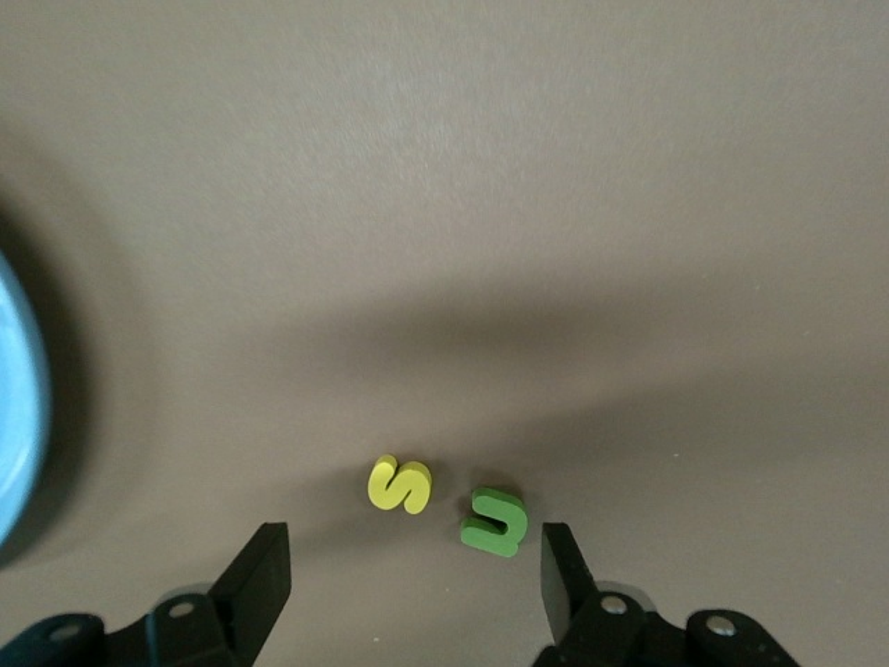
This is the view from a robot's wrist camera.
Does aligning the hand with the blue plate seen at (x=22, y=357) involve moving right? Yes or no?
No.
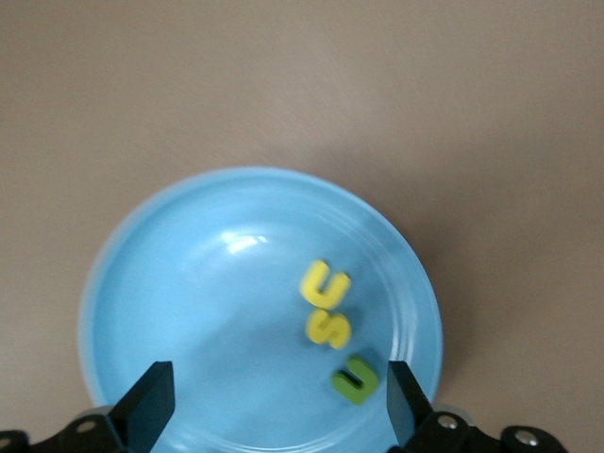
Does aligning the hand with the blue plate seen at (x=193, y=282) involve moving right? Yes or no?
No.
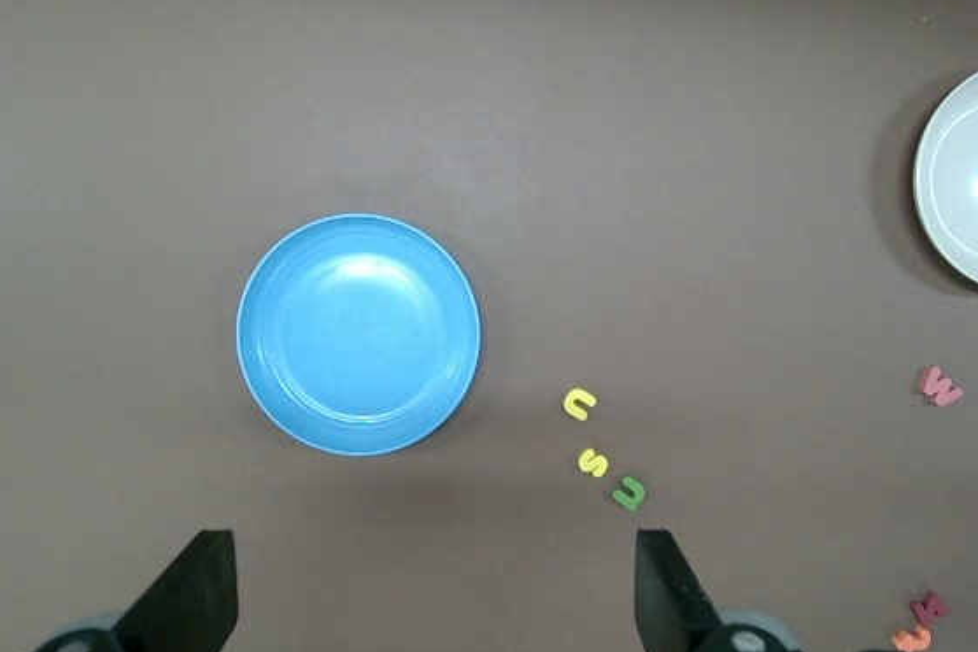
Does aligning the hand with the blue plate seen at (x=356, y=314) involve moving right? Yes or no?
No.
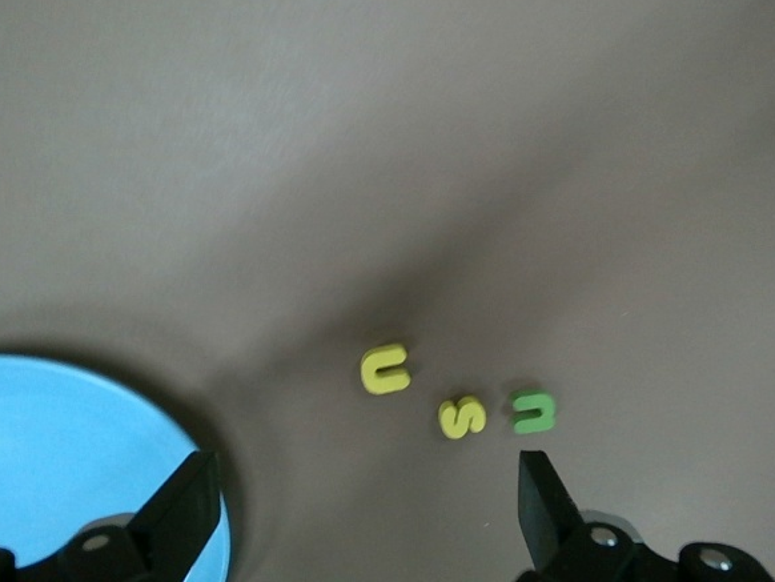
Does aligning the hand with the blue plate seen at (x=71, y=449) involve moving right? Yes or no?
No.
